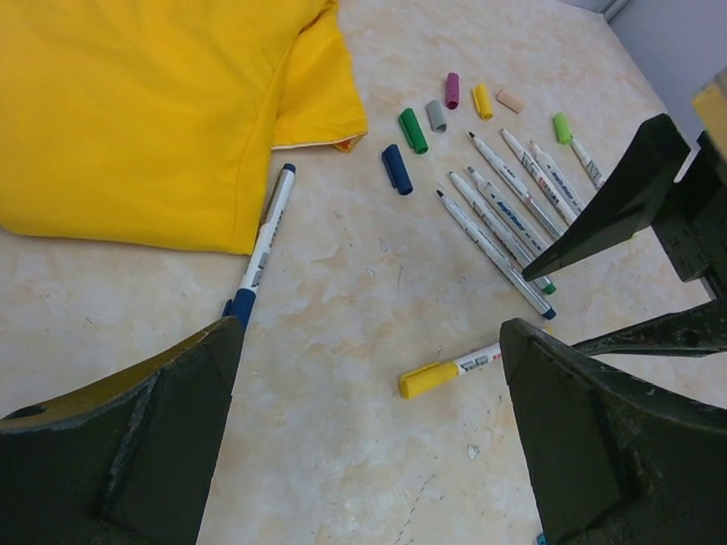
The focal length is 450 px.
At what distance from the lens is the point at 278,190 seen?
0.286 metres

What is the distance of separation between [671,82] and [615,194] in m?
0.671

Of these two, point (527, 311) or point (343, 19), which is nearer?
point (527, 311)

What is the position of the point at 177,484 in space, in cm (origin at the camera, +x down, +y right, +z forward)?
(4.9, -4.4, 10.2)

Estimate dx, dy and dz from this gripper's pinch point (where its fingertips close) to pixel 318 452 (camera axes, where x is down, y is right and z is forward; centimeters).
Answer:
(7.5, -2.8, 8.4)

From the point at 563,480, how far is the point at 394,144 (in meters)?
0.292

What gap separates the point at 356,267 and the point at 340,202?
0.167 feet

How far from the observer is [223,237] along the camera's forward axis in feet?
0.811

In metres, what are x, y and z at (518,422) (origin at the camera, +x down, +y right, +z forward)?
(0.045, 0.045, 0.132)

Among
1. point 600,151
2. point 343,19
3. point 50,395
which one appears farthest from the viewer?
point 600,151

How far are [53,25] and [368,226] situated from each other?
203 millimetres

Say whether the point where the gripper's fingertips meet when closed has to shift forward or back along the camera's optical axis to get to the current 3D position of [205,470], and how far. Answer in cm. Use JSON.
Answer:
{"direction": "back", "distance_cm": 3.1}

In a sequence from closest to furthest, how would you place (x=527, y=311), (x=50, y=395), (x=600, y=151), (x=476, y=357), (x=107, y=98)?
(x=50, y=395)
(x=107, y=98)
(x=476, y=357)
(x=527, y=311)
(x=600, y=151)

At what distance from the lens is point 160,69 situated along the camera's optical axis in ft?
0.794

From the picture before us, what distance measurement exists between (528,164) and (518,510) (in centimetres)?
30.6

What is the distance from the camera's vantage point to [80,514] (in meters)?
0.070

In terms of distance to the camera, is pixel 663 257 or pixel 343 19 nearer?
pixel 343 19

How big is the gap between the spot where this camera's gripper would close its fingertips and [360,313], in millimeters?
133

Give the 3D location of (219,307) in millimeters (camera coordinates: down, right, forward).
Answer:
(19, -83, 245)

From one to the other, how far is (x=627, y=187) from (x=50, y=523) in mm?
238

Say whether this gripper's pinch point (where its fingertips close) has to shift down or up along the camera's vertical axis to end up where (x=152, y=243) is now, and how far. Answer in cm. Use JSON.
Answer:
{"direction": "up", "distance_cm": 3.5}

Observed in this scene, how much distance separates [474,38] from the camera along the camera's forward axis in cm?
51.1

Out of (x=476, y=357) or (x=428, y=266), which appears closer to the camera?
(x=476, y=357)

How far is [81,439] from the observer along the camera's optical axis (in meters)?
0.069

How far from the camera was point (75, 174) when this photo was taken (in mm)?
207

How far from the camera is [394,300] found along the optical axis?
29.8 centimetres

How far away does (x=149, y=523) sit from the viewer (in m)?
0.089
